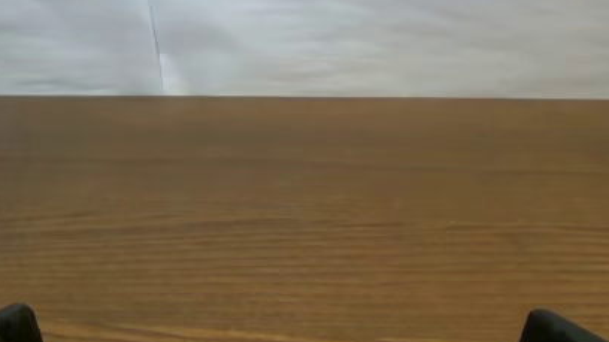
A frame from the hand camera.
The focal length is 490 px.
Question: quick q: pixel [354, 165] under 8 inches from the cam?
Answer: No

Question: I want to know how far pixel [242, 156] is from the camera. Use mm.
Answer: 503 millimeters

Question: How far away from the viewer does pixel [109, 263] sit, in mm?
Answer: 366 millimeters

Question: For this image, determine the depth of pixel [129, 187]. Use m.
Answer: 0.456 meters

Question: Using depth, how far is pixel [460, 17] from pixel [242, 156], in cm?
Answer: 29.7 centimeters

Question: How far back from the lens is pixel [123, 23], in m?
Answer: 0.598 meters

